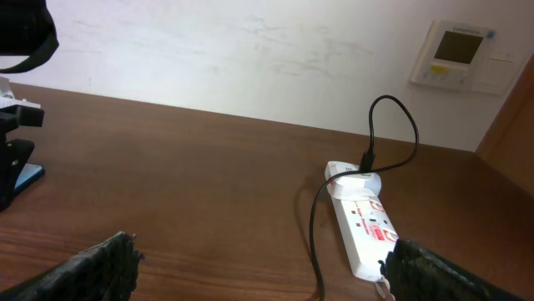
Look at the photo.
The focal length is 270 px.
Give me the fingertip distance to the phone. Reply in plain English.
That's about 381 mm.

